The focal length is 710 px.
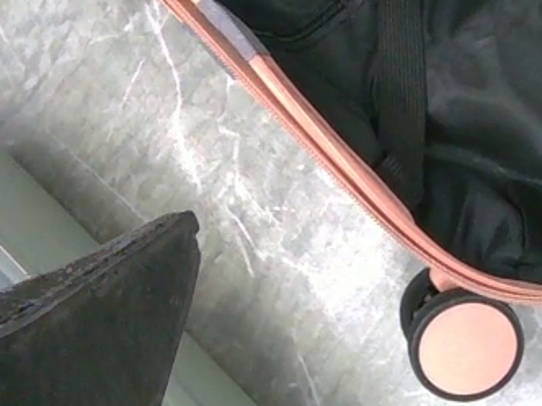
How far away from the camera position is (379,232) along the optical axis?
1.257 ft

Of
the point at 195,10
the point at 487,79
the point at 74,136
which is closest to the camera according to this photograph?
the point at 195,10

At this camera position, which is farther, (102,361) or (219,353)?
(219,353)

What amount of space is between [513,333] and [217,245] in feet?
0.561

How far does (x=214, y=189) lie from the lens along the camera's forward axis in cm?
40.9

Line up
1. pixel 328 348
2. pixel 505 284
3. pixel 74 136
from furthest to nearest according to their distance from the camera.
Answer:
pixel 74 136, pixel 328 348, pixel 505 284

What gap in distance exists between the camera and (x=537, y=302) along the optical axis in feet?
0.828

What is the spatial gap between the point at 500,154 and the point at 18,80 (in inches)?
10.97

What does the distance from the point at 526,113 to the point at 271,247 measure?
0.514ft

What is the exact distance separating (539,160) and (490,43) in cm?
6.5

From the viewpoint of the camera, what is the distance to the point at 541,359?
0.360 metres

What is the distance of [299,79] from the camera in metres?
0.315

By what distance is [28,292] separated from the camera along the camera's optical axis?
0.110 m

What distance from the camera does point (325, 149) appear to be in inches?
10.82

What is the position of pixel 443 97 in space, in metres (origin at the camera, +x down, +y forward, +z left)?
(-0.054, 0.346, -0.087)

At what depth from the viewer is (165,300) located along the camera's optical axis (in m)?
0.141

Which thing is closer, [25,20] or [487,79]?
[487,79]

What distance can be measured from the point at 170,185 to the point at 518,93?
0.199 m

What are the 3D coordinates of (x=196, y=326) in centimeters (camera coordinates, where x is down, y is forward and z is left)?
(6.8, 41.4, 3.8)

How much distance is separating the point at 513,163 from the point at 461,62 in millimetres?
58

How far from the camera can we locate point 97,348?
11.4 centimetres

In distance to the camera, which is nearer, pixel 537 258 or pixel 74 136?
pixel 537 258

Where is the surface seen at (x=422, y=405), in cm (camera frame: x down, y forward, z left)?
(10.9, 37.9, -8.2)
